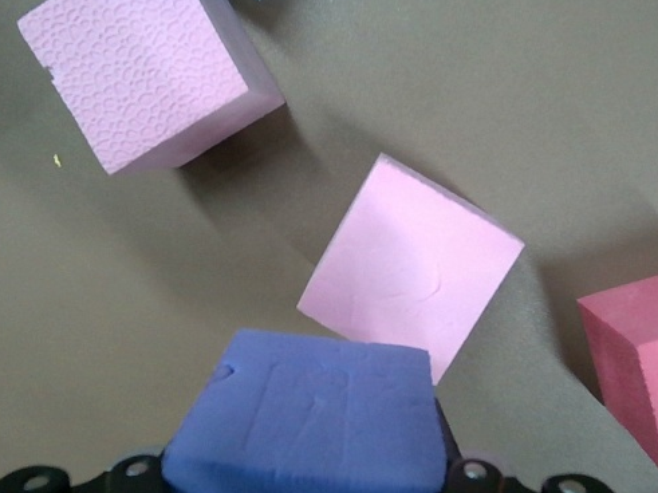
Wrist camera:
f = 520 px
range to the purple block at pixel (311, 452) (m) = 0.11
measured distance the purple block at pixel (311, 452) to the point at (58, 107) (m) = 0.21
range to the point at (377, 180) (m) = 0.18
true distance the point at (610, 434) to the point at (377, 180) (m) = 0.18
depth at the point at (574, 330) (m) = 0.24
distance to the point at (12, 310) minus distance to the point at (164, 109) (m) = 0.09
